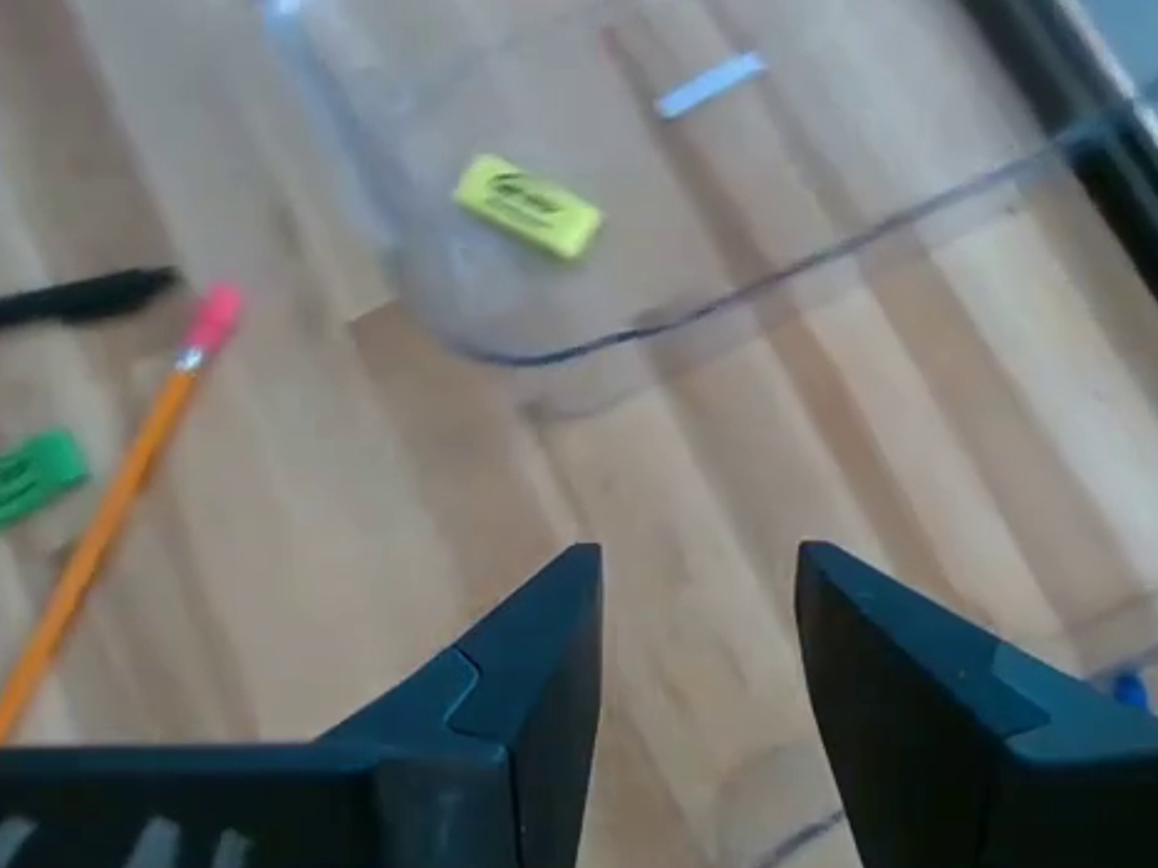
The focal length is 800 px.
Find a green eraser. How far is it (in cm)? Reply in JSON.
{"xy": [18, 482], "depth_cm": 26.8}
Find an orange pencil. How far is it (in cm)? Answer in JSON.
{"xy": [224, 303], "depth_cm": 28.3}
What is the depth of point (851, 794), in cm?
8.7
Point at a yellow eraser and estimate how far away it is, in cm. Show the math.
Location: (514, 199)
Edges: (464, 173), (590, 237)
Size in pixels = sqrt((590 - 464)^2 + (237 - 173)^2) = 141 px
True size ≈ 5.5 cm
Distance = focal length * true size / size in pixels = 800 * 5.5 / 141 = 31.2 cm
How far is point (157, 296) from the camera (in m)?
0.29
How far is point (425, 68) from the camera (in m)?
0.31
